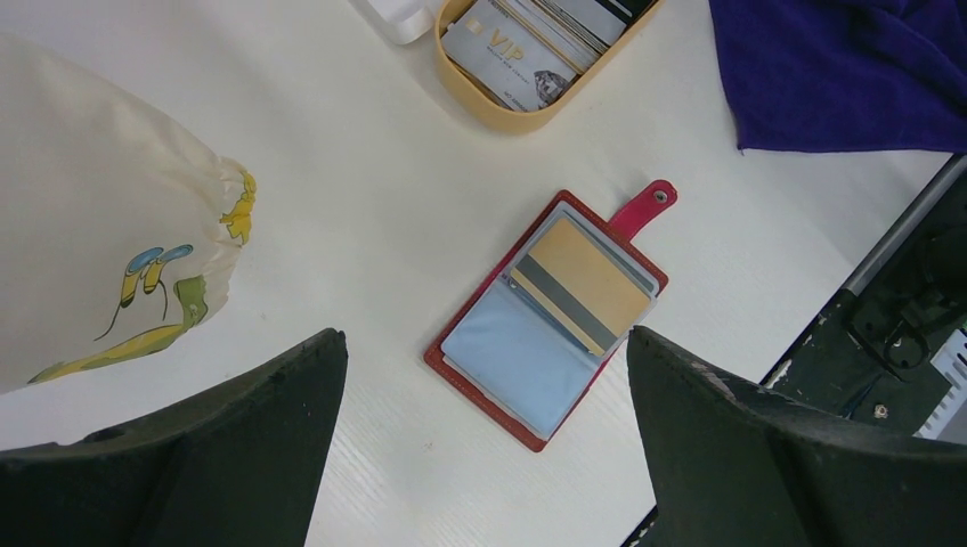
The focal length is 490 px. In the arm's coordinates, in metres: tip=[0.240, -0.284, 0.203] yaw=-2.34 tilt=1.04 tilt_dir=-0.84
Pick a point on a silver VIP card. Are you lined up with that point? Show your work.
Silver VIP card: at (492, 45)
Going straight down, the gripper lands at: (456, 344)
Error right in the image ≈ 0.022 m
Error up in the image ≈ 0.203 m
Image right, in the arm's axes = (cos(yaw), sin(yaw)) = (cos(-2.34), sin(-2.34)) = (-0.696, -0.718)
Image up, in the arm's axes = (-sin(yaw), cos(yaw)) = (0.718, -0.696)
Move = error right * image right + error up * image up = 0.022 * (-0.696, -0.718) + 0.203 * (0.718, -0.696) = (0.130, -0.157) m
Target = tip + move = (0.240, -0.284) + (0.130, -0.157) = (0.370, -0.441) m
Distance to move = sqrt(0.130^2 + (-0.157)^2) = 0.204 m
Lined up (within 0.02 m)? 0.204 >= 0.02, so no
